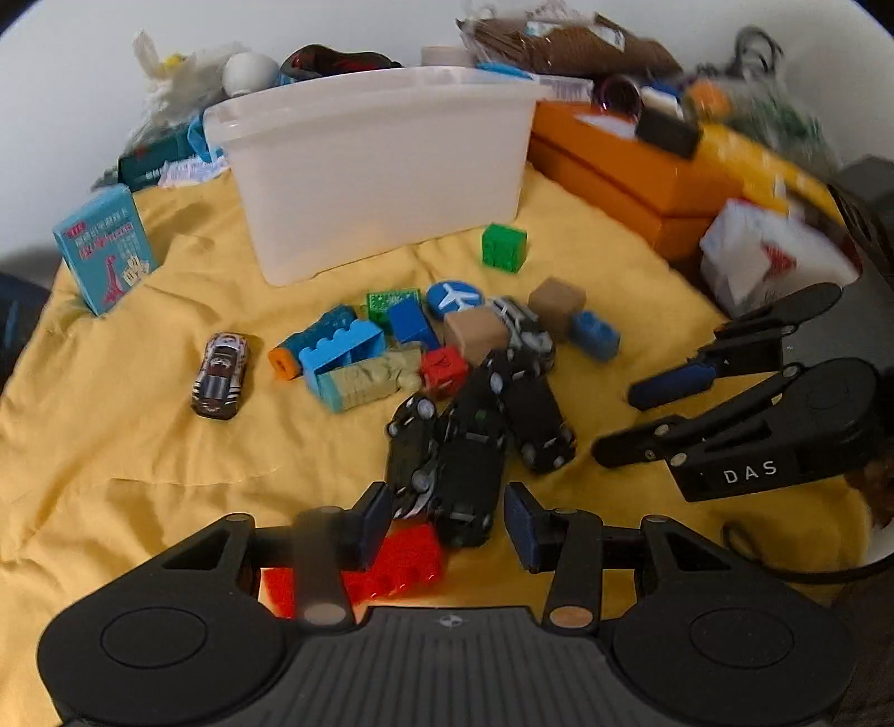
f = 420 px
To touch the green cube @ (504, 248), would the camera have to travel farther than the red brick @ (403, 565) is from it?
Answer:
yes
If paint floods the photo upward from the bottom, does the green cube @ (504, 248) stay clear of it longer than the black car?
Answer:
yes
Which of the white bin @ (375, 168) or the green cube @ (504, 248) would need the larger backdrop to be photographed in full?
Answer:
the white bin
